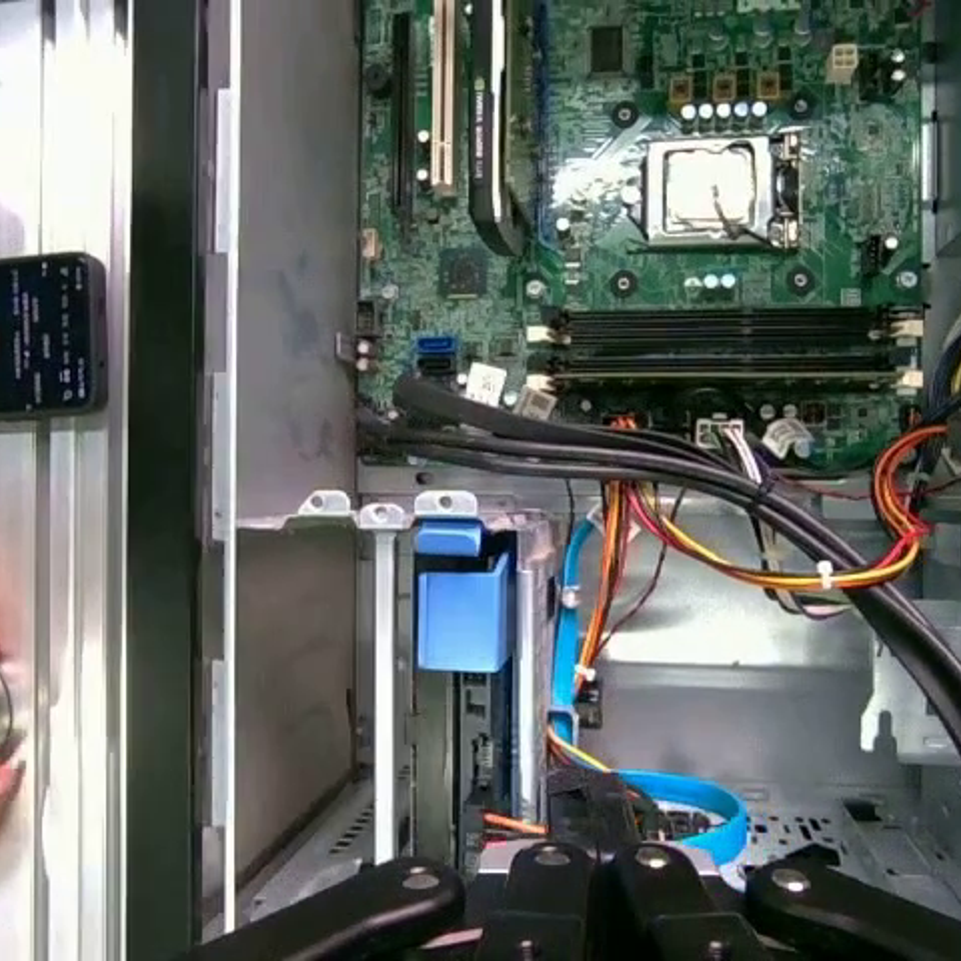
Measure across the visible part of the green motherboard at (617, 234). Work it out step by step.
Physical span ≈ 24.1 cm
Opposite edges: (361, 234), (919, 234)
Span in the image = 919 - 361 = 558 px
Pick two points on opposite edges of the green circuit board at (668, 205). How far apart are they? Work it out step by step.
Physical span ≈ 24.1 cm
Opposite edges: (363, 205), (919, 205)
Span in the image = 919 - 363 = 556 px
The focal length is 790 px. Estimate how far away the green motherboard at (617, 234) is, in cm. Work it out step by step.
Depth = focal length × physical span / span in the image = 790 × 24.1 / 558 = 34.1 cm
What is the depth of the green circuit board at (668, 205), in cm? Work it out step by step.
Depth = focal length × physical span / span in the image = 790 × 24.1 / 556 = 34.2 cm
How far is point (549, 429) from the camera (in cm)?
27.7
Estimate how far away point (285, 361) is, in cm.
29.4
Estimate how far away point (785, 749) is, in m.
0.350
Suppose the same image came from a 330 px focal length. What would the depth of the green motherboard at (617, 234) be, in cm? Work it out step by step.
Depth = focal length × physical span / span in the image = 330 × 24.1 / 558 = 14.3 cm
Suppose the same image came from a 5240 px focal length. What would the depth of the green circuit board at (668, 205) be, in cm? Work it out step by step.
Depth = focal length × physical span / span in the image = 5240 × 24.1 / 556 = 227.1 cm
